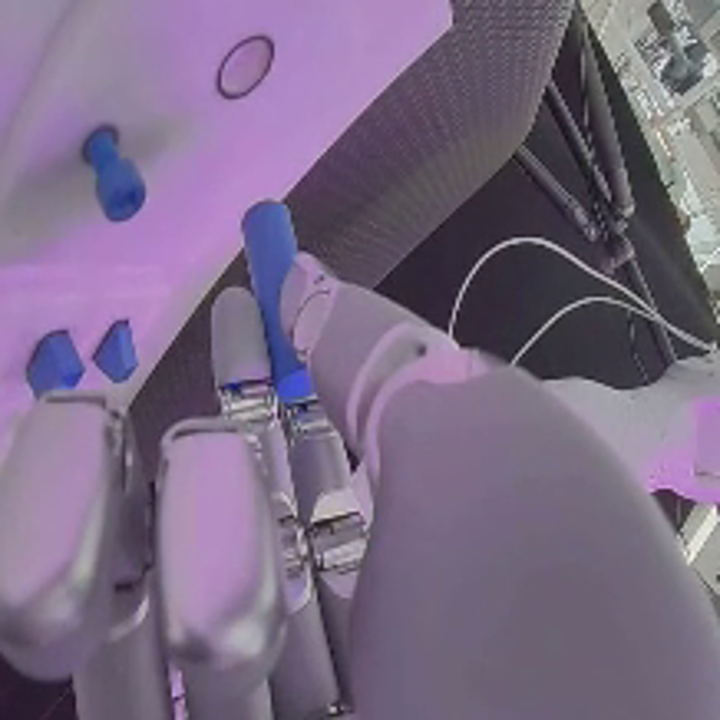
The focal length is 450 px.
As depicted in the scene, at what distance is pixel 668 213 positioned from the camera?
1202mm

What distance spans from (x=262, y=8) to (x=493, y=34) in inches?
7.44

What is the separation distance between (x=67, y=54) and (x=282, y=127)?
110 millimetres

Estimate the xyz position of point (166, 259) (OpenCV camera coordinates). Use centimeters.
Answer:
(-9.1, -3.9, 20.1)

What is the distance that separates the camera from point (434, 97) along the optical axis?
282 millimetres

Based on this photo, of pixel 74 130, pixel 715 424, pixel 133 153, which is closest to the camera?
pixel 74 130

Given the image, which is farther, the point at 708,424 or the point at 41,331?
the point at 708,424

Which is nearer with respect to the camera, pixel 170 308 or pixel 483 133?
pixel 170 308

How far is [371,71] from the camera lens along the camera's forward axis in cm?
20.6

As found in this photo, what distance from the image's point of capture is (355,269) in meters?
0.51

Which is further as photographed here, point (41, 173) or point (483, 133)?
point (483, 133)

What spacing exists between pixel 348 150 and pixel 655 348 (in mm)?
581

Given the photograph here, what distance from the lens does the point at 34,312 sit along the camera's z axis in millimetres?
147

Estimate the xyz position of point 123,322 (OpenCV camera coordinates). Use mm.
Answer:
(-114, -17, 202)

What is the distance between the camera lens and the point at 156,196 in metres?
0.16

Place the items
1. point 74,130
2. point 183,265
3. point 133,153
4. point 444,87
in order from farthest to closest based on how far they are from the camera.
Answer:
point 444,87
point 183,265
point 133,153
point 74,130

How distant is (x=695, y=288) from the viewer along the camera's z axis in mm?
1207

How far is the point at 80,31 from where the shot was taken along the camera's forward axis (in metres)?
0.09

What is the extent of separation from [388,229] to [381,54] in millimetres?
275

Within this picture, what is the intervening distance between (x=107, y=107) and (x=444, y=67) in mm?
205

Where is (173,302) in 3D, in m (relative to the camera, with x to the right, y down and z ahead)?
(-0.105, -0.028, 0.242)

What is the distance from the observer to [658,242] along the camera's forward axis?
47.43 inches

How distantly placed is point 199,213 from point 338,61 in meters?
0.08
